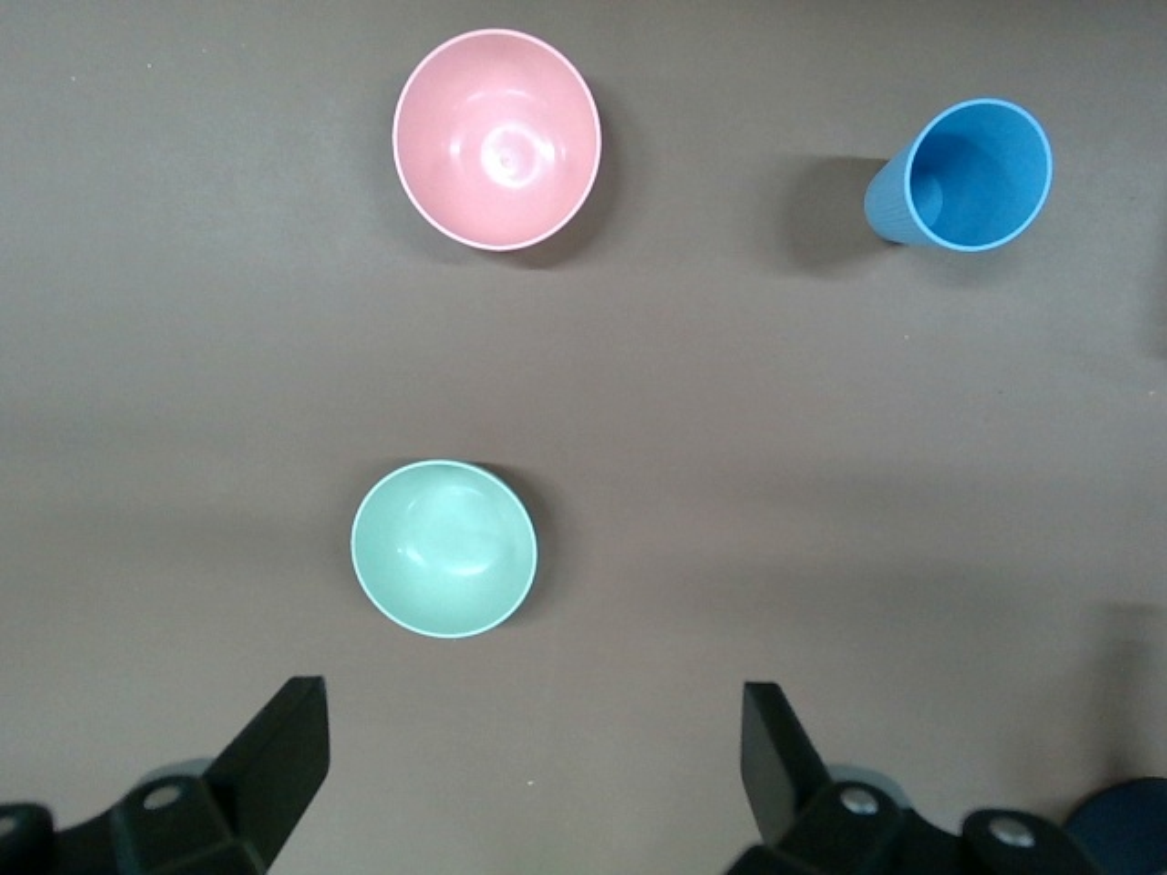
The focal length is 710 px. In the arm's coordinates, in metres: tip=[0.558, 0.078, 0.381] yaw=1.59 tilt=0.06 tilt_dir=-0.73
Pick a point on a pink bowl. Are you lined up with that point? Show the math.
Pink bowl: at (496, 123)
Where the gripper would land: (591, 436)
Offset right in the picture ≈ -0.063 m
Offset up in the picture ≈ 0.224 m
Picture right, in the arm's axes = (cos(yaw), sin(yaw)) = (cos(1.59), sin(1.59)) = (-0.019, 1.000)
Picture up, in the arm's axes = (-sin(yaw), cos(yaw)) = (-1.000, -0.019)
Move = offset right × picture right + offset up × picture up = -0.063 × (-0.019, 1.000) + 0.224 × (-1.000, -0.019) = (-0.223, -0.067) m
New position = tip + move = (0.558, 0.078) + (-0.223, -0.067) = (0.335, 0.011) m
Length of the move = √((-0.223)² + (-0.067)²) = 0.233 m
Lined up (within 0.02 m)? 0.233 ≥ 0.02, so no
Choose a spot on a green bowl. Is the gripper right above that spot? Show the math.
Green bowl: at (444, 536)
Where the gripper would land: (591, 436)
Offset right in the picture ≈ -0.117 m
Offset up in the picture ≈ -0.079 m
Picture right, in the arm's axes = (cos(yaw), sin(yaw)) = (cos(1.59), sin(1.59)) = (-0.019, 1.000)
Picture up, in the arm's axes = (-sin(yaw), cos(yaw)) = (-1.000, -0.019)
Move = offset right × picture right + offset up × picture up = -0.117 × (-0.019, 1.000) + (-0.079) × (-1.000, -0.019) = (0.081, -0.115) m
New position = tip + move = (0.558, 0.078) + (0.081, -0.115) = (0.639, -0.037) m
Length of the move = √(0.081² + (-0.115)²) = 0.141 m
Lined up (within 0.02 m)? 0.141 ≥ 0.02, so no
